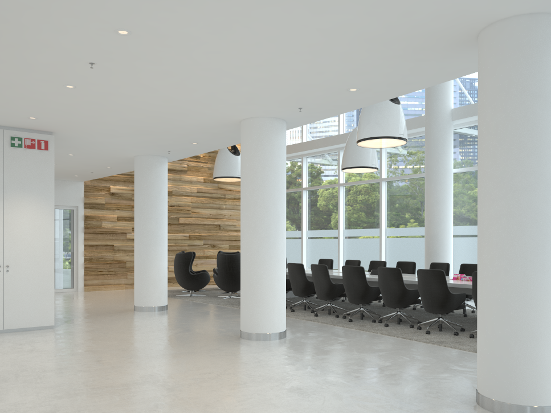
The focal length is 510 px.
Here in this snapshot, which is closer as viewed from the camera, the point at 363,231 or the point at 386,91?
the point at 386,91

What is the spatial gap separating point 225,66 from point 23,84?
2.36 m

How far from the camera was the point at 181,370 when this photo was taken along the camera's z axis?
5.23 m

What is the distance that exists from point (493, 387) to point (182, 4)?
3.79 m

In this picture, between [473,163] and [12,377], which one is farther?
[473,163]

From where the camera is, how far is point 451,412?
3.88 meters

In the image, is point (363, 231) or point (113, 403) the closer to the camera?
point (113, 403)

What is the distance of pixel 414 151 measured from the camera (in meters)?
13.7

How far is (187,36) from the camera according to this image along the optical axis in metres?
4.42

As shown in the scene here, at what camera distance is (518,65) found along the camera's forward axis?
156 inches

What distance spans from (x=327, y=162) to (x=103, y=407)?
1284cm

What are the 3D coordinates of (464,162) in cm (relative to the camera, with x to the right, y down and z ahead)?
(464, -108, 1248)

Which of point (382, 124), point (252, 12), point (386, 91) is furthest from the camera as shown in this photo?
point (382, 124)

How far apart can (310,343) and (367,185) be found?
8813 mm

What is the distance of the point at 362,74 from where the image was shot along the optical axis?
211 inches

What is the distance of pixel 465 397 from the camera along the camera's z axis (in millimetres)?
4283

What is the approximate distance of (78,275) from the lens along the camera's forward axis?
14096 mm

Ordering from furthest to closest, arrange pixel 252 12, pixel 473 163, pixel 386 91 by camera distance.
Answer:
1. pixel 473 163
2. pixel 386 91
3. pixel 252 12

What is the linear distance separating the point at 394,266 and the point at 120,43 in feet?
35.8

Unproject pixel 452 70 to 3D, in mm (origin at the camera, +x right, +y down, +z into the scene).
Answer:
(1794, -1372, 5220)

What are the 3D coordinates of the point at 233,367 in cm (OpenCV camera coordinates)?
(-46, 174, 535)

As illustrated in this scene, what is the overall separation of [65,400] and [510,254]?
3.85m

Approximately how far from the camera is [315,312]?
29.9 feet
